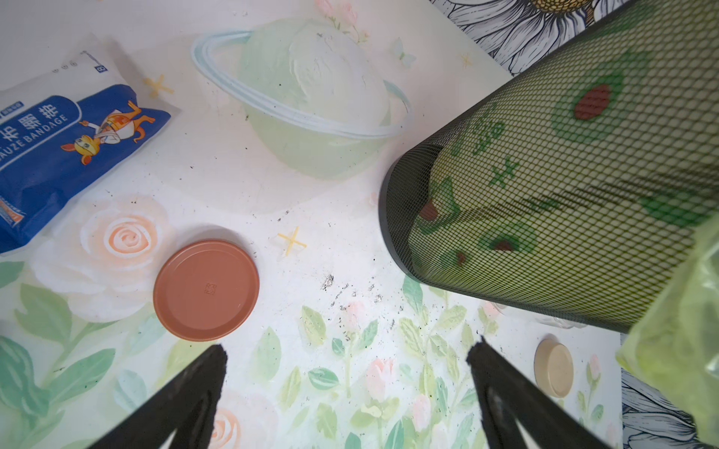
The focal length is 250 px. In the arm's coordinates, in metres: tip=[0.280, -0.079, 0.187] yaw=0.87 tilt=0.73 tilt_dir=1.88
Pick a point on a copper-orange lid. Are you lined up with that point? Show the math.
Copper-orange lid: at (206, 292)
Spot straight below the gripper: (276, 293)
Offset right in the picture ≈ -0.061 m
Offset up in the picture ≈ 0.007 m
Picture right, in the arm's axes = (cos(yaw), sin(yaw)) = (cos(0.87), sin(0.87)) = (0.645, 0.764)
Picture up, in the arm's axes = (-sin(yaw), cos(yaw)) = (-0.764, 0.645)
Move = offset right · picture right + offset up · picture up = -0.061 · (0.645, 0.764) + 0.007 · (-0.764, 0.645) = (-0.045, -0.042) m
Goal = tip + move = (0.280, -0.079) + (-0.045, -0.042) = (0.235, -0.121) m
Distance to move = √((-0.045)² + (-0.042)²) = 0.062 m
Lined up (within 0.02 m)? 0.062 ≥ 0.02, so no
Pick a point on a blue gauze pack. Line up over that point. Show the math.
Blue gauze pack: at (76, 122)
Spot straight below the gripper: (276, 293)
Offset right in the picture ≈ -0.147 m
Offset up in the picture ≈ 0.123 m
Picture right, in the arm's axes = (cos(yaw), sin(yaw)) = (cos(0.87), sin(0.87)) = (0.645, 0.764)
Picture up, in the arm's axes = (-sin(yaw), cos(yaw)) = (-0.764, 0.645)
Move = offset right · picture right + offset up · picture up = -0.147 · (0.645, 0.764) + 0.123 · (-0.764, 0.645) = (-0.189, -0.033) m
Goal = tip + move = (0.280, -0.079) + (-0.189, -0.033) = (0.091, -0.112) m
Distance to move = √((-0.189)² + (-0.033)²) = 0.192 m
Lined up already (within 0.02 m)? 0.192 ≥ 0.02, so no
